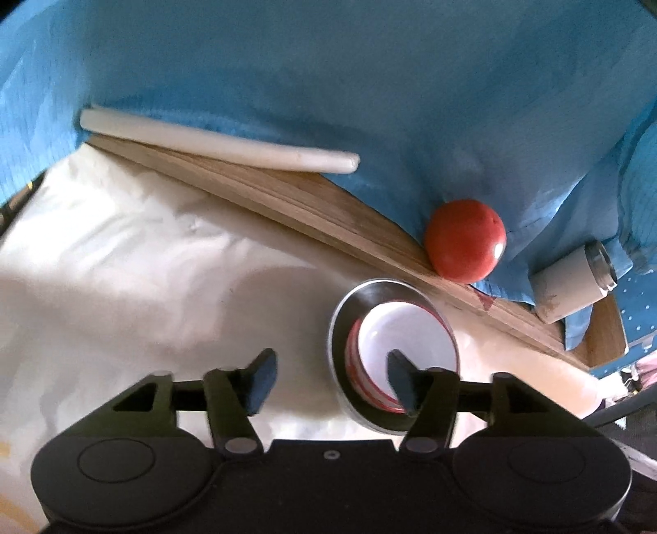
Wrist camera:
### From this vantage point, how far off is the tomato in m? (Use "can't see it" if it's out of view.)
I'd estimate 0.220 metres.

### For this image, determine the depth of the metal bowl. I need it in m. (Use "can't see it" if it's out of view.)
0.229 metres, roughly.

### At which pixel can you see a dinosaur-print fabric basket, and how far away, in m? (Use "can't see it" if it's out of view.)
can't see it

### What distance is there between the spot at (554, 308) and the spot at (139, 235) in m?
Best guess: 0.431 metres.

